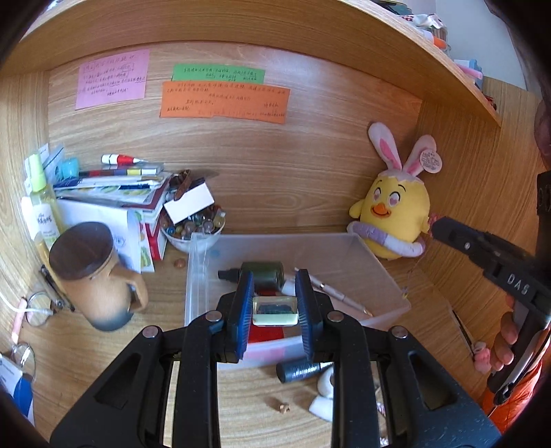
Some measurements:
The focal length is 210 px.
which farther the point at (314, 56) vs the lidded mug at pixel (100, 276)	point at (314, 56)
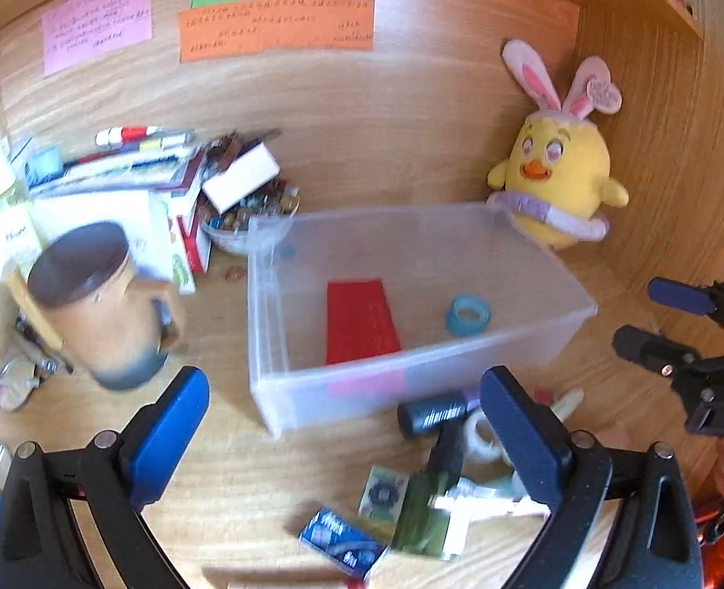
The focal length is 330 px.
which farther the yellow plush chick at pixel (558, 186) vs the blue packet at pixel (343, 539)	yellow plush chick
